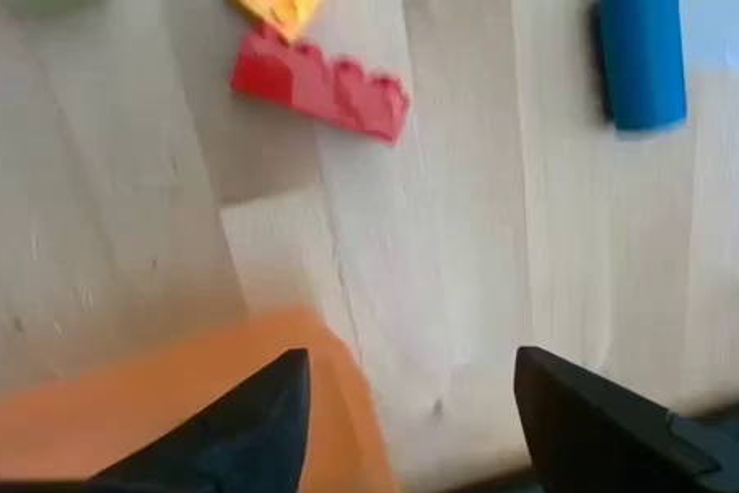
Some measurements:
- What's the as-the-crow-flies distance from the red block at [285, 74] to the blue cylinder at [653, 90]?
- 155 millimetres
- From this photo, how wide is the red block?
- 20 millimetres
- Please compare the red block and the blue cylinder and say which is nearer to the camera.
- the red block
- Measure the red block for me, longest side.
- 63 millimetres
